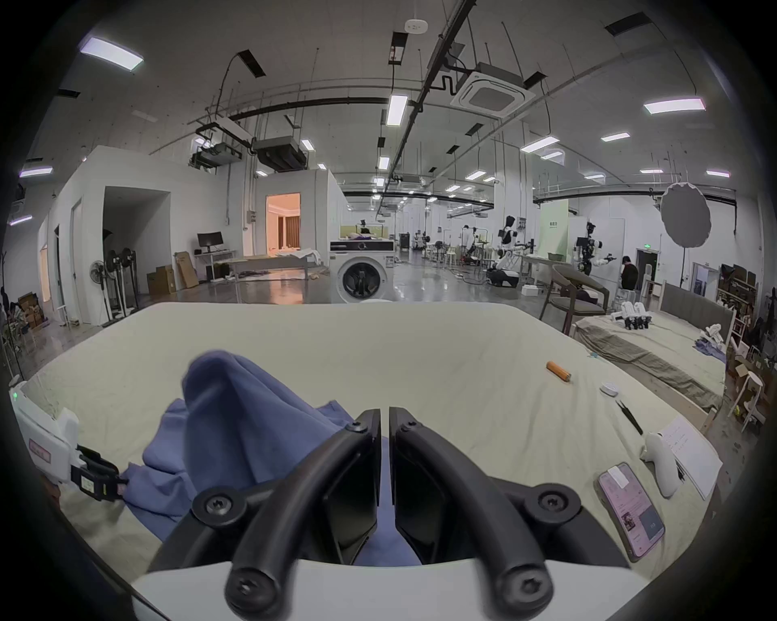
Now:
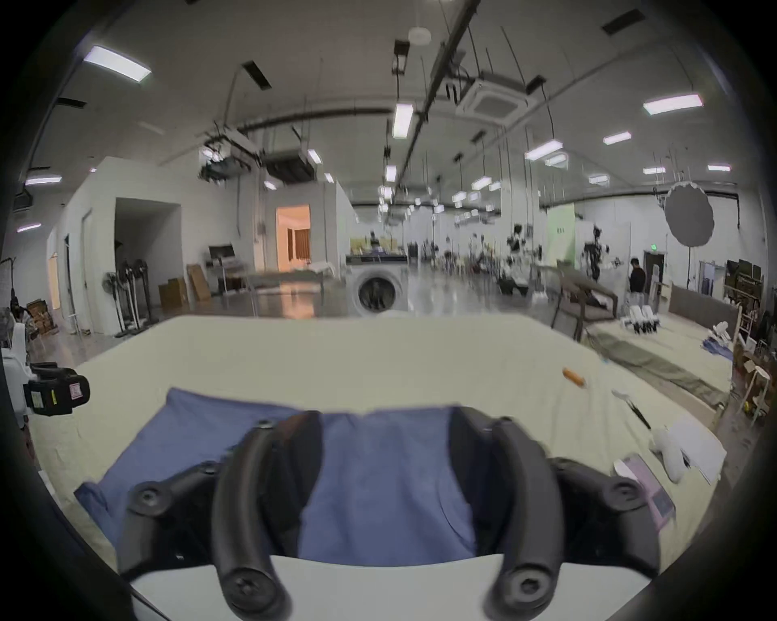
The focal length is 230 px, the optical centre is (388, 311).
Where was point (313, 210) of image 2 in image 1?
[303, 198]
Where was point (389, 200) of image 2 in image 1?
[381, 190]
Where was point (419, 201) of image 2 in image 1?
[412, 192]
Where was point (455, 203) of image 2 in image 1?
[449, 194]
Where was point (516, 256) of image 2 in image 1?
[508, 248]
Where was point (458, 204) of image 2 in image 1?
[451, 195]
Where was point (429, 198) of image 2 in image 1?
[422, 188]
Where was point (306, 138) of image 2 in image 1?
[299, 126]
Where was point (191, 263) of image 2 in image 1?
[179, 251]
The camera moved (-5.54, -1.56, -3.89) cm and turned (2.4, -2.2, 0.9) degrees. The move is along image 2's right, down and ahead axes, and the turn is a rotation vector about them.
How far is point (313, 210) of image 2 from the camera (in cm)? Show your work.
In image 1: (303, 198)
Lens distortion: too large to triangulate
Depth ≈ 637.5 cm
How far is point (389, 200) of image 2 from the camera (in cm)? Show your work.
In image 1: (381, 190)
Lens distortion: too large to triangulate
Depth ≈ 779.8 cm
